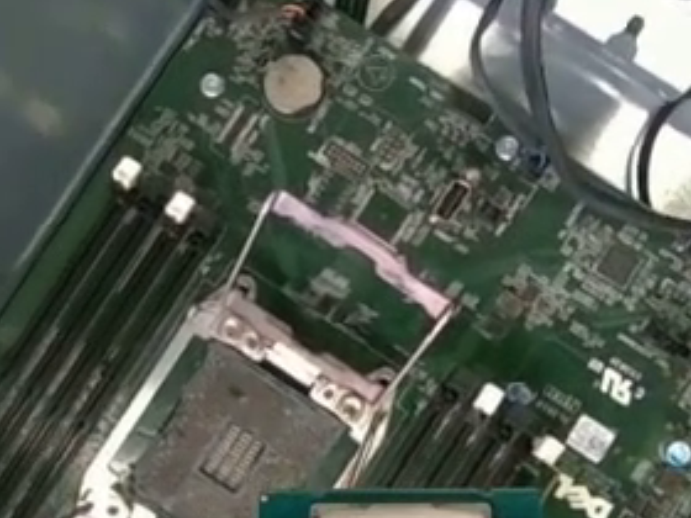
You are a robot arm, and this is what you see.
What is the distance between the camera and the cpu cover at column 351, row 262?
325 mm.
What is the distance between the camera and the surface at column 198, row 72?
329 mm.
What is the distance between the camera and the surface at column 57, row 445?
320 mm.
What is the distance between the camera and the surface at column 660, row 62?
245 mm.
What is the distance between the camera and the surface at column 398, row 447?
320 mm.
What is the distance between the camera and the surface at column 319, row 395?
320 mm.
